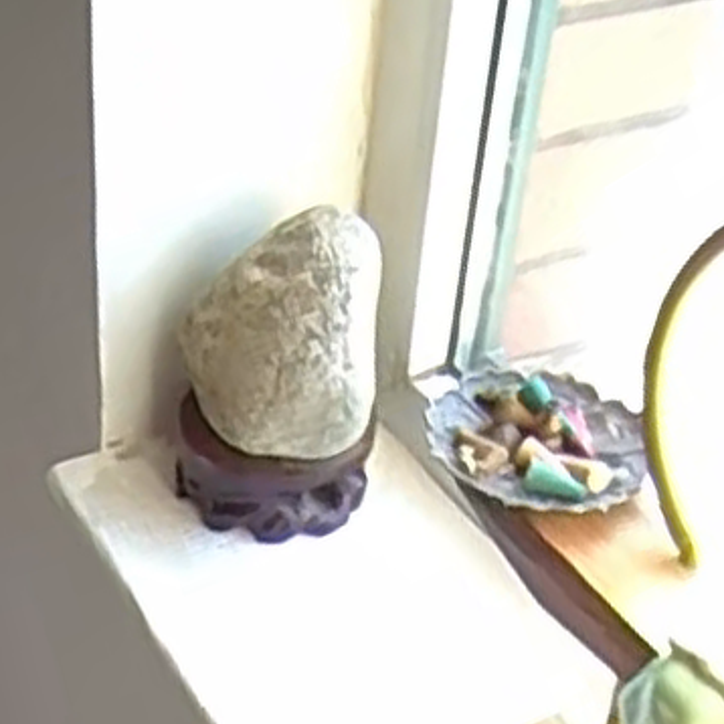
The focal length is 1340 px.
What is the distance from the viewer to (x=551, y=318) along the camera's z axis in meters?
0.735

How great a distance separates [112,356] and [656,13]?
1.034 ft

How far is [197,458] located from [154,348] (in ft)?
0.195

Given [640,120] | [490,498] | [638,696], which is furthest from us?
[640,120]

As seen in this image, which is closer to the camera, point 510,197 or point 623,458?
point 623,458

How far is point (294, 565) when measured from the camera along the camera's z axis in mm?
603

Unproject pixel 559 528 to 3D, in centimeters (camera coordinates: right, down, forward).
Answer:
(6.6, 5.6, 45.8)

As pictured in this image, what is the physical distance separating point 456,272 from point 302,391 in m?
0.118

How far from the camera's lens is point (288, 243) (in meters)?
0.566

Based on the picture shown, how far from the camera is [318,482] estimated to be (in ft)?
1.967

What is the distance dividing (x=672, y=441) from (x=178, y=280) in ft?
0.858

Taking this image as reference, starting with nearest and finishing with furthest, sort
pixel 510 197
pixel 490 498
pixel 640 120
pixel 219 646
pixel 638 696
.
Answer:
pixel 638 696 < pixel 490 498 < pixel 219 646 < pixel 510 197 < pixel 640 120

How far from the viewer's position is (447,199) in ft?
1.990

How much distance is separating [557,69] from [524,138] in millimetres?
66

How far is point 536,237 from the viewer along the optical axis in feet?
2.315

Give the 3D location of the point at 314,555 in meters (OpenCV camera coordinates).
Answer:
(-0.022, 0.087, 0.609)

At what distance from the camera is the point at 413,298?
2.086ft

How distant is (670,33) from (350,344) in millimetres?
258

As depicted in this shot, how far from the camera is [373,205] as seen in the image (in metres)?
0.628

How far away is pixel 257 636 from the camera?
21.99 inches

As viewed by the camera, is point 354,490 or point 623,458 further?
point 354,490

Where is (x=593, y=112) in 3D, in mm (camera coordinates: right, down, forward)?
(116, -126, 678)
